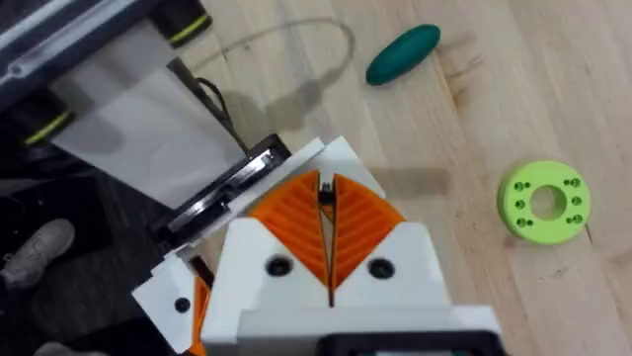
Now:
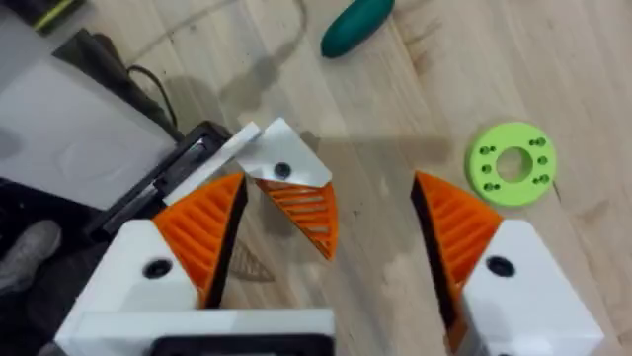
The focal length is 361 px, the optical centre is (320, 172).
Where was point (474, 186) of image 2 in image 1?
[507, 220]
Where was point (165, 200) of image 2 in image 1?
[229, 204]
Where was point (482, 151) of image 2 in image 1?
[516, 187]
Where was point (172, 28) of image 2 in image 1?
[227, 46]
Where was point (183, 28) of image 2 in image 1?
[237, 47]
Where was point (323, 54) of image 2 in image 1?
[367, 82]
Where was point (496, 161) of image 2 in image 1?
[530, 198]
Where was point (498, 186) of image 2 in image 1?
[531, 222]
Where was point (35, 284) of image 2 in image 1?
[42, 282]
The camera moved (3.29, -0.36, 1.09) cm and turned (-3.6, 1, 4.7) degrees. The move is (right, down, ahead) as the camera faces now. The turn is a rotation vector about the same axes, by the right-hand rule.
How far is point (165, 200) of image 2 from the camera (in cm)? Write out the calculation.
Match in image 1: (229, 204)
Lens distortion: small
Without the rotation = (229, 204) rotated by (3.6, -1, -4.7) degrees = (225, 189)
Shift in x = 225 - 165 = 60 px
Pixels from centre = 225 - 320 = -95 px
Depth = (focal length * move right - pixels from centre * move ahead) / shift = (361 * 3.29 - (-95) * 1.09) / 60 = (1187.69 - (-103.55)) / 60 = 1291.24 / 60 = 21.5 cm
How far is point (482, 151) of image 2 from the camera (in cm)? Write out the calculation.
Match in image 1: (516, 187)
Lens distortion: small
Without the rotation = (516, 187) rotated by (3.6, -1, -4.7) degrees = (508, 149)
Shift in x = 508 - 482 = 26 px
Pixels from centre = 508 - 320 = 188 px
Depth = (focal length * move right - pixels from centre * move ahead) / shift = (361 * 3.29 - 188 * 1.09) / 26 = (1187.69 - 204.92) / 26 = 982.77 / 26 = 37.8 cm
